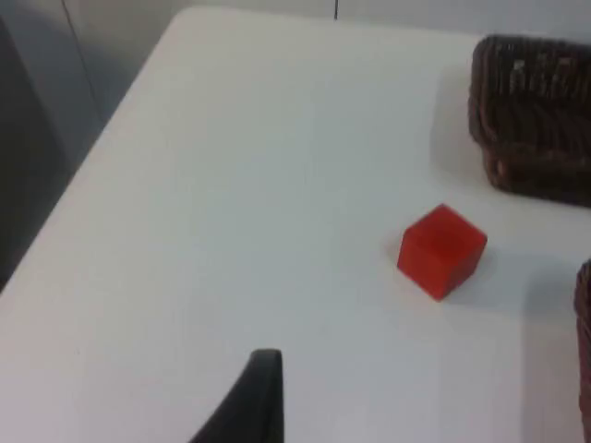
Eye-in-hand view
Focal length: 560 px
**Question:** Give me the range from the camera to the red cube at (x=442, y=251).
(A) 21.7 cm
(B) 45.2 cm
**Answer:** (B)

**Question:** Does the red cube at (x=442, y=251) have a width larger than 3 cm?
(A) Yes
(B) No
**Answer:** (A)

